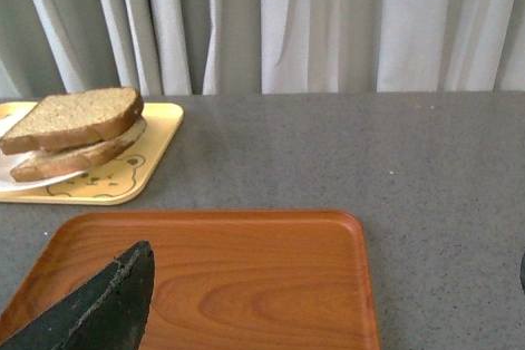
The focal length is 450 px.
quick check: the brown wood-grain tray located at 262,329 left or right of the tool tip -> left
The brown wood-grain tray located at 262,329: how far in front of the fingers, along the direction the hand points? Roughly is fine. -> ~16 centimeters
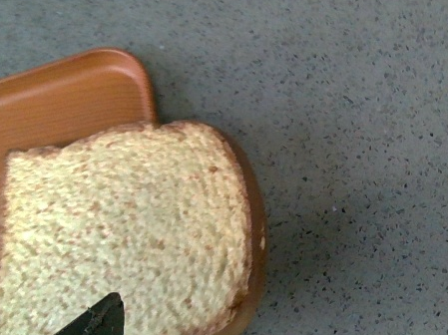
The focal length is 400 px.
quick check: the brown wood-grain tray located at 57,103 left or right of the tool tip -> left
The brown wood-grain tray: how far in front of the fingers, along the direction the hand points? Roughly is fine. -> ~17 centimeters
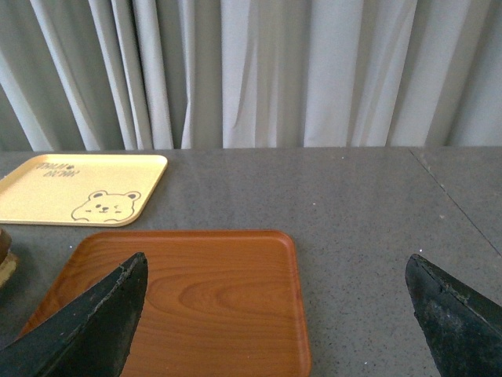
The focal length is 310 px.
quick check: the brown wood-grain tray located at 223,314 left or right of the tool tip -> left
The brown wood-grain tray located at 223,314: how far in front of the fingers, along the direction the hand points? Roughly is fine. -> ~16 centimeters
